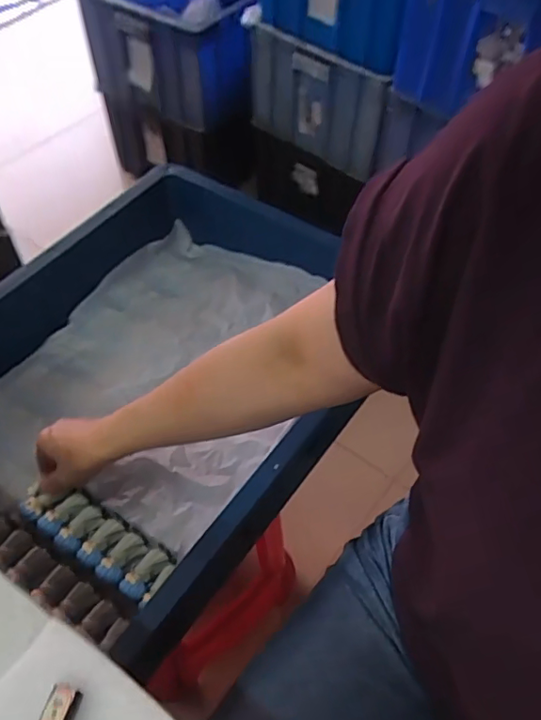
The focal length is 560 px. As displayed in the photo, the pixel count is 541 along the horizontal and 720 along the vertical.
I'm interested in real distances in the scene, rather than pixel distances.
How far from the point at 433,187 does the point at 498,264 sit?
0.05 meters

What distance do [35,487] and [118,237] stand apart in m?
0.39

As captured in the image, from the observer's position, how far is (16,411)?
0.65 metres

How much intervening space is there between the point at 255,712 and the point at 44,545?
10.81 inches

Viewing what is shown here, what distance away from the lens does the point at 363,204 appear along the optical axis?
33.4 cm

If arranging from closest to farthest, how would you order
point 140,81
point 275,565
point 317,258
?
point 317,258 < point 275,565 < point 140,81

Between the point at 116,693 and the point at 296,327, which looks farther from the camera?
the point at 296,327

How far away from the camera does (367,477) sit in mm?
1116

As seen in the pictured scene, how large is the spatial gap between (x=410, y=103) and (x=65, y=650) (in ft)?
4.30

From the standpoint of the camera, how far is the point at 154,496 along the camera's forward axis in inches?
23.07

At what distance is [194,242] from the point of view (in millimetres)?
896

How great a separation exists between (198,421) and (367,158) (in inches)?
48.75

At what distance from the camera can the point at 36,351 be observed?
2.399 ft

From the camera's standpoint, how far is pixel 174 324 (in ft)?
2.44

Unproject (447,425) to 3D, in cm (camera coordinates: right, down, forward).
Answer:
(8.2, 3.3, 26.1)

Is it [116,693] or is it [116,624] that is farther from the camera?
[116,624]

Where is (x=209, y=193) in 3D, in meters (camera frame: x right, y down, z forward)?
(-0.086, -0.217, 0.842)

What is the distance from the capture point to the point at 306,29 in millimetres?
1634

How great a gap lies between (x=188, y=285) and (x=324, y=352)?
1.496ft

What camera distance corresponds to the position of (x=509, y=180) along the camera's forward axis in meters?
0.23

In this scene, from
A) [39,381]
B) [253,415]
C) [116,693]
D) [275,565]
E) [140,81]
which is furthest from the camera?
[140,81]

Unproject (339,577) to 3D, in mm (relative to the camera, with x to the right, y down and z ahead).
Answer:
(63, 201, 479)

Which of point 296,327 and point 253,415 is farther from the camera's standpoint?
point 253,415
